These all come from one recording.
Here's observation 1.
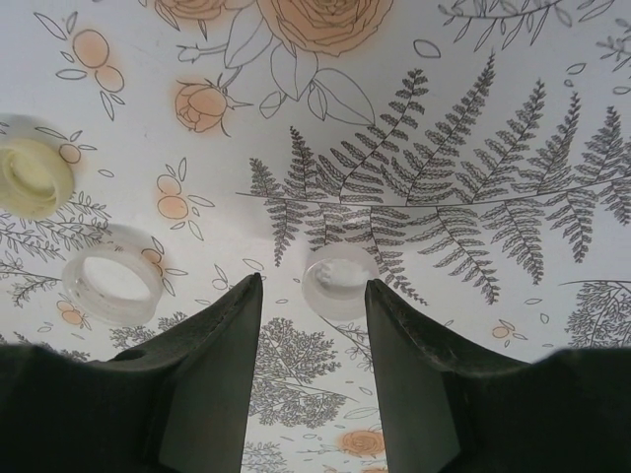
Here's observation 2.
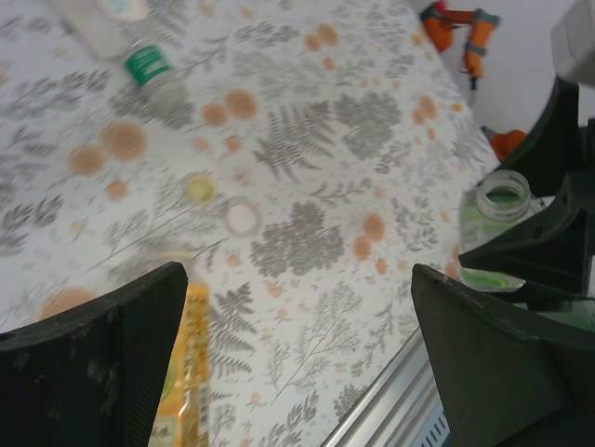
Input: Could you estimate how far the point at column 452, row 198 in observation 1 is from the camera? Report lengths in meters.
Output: 0.146m
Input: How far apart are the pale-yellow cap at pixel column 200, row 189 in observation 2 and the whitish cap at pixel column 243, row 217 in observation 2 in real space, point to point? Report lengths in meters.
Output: 0.055m
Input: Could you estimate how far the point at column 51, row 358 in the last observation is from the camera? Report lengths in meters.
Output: 0.070m
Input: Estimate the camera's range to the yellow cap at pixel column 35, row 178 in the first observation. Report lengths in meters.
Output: 0.154m
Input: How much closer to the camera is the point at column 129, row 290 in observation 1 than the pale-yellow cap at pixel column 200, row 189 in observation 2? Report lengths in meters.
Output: 0.221m
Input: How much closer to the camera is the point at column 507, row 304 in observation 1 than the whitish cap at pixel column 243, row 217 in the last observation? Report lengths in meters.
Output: 0.238m
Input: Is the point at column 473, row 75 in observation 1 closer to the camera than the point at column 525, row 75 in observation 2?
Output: yep
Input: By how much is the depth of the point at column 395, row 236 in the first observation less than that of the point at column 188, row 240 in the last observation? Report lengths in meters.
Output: 0.214m
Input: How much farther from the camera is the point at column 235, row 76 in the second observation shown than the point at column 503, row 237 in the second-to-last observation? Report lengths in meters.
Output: 0.298m
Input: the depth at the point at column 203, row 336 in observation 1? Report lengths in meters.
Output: 0.087m
